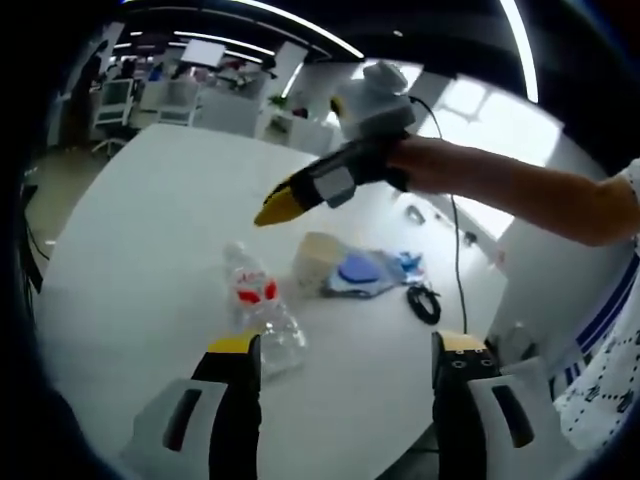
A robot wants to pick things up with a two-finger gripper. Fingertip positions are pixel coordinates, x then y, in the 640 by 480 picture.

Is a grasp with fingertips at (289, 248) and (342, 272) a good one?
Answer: Yes

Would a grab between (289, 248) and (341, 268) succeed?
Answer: Yes

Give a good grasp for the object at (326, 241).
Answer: [[291, 247], [341, 275]]

